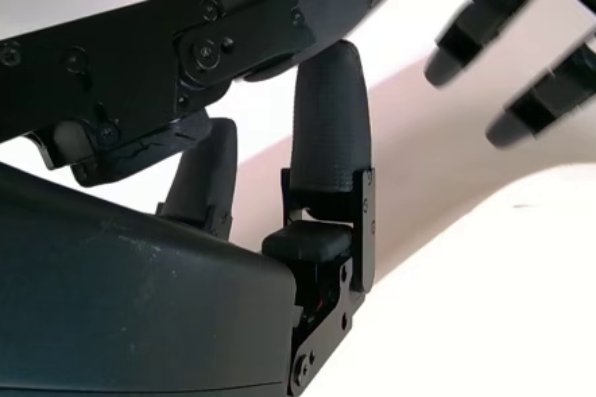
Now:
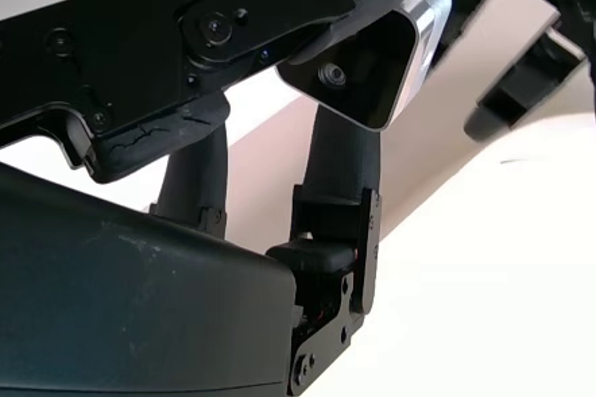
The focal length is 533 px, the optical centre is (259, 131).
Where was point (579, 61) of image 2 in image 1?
out of view
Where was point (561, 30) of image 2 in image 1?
out of view
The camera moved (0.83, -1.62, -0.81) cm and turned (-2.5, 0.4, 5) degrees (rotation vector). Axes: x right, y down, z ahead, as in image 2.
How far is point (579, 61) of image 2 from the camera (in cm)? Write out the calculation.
Match in image 1: out of view, so can't triangulate
Estimated depth ≈ 22.3 cm
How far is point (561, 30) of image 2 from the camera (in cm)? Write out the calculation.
Match in image 1: out of view, so can't triangulate
Estimated depth ≈ 21.8 cm
